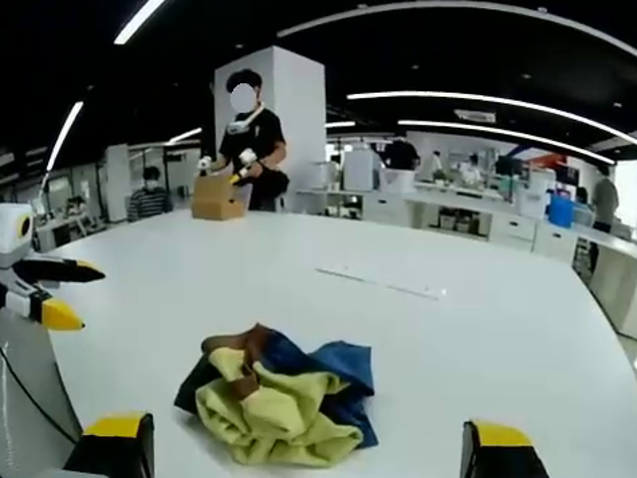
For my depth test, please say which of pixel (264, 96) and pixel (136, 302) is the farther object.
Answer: Pixel (264, 96)
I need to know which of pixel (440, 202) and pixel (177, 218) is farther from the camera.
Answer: Pixel (440, 202)
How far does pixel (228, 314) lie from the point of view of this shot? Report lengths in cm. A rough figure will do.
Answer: 47 centimetres
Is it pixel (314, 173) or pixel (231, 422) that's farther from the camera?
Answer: Pixel (314, 173)
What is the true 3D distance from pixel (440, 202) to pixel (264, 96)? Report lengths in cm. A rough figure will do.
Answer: 223 centimetres
